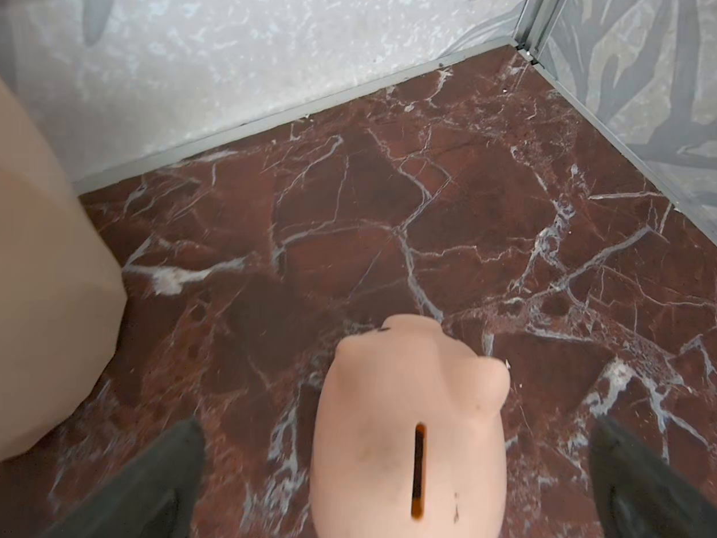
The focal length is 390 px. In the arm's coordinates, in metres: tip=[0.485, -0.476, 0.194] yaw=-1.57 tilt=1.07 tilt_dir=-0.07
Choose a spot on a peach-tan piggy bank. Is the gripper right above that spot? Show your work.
Peach-tan piggy bank: at (409, 450)
Going straight down, the gripper lands at: (370, 462)
Offset right in the image ≈ 0.016 m
Offset up in the image ≈ 0.004 m
Image right, in the arm's axes = (cos(yaw), sin(yaw)) = (cos(-1.57), sin(-1.57)) = (0.001, -1.000)
Image up, in the arm's axes = (-sin(yaw), cos(yaw)) = (1.000, 0.001)
Move = offset right * image right + offset up * image up = 0.016 * (0.001, -1.000) + 0.004 * (1.000, 0.001) = (0.004, -0.016) m
Goal = tip + move = (0.485, -0.476) + (0.004, -0.016) = (0.489, -0.492) m
Length of the move = sqrt(0.004^2 + (-0.016)^2) = 0.016 m
Lined up (within 0.02 m)? 0.016 < 0.02, so yes
